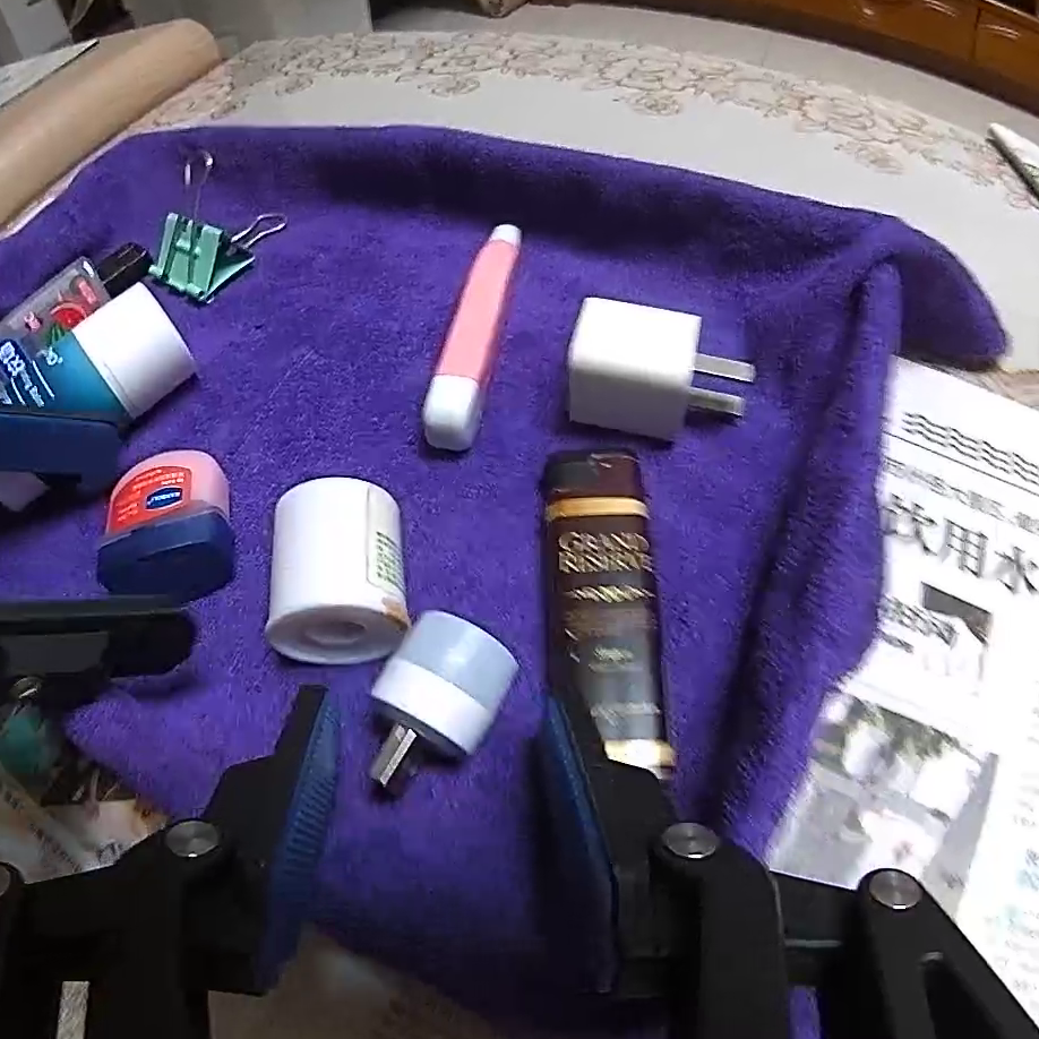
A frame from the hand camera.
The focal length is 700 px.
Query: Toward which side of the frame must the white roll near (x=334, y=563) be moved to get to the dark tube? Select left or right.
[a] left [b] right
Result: [b]
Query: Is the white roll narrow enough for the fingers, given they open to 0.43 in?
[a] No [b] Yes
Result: [a]
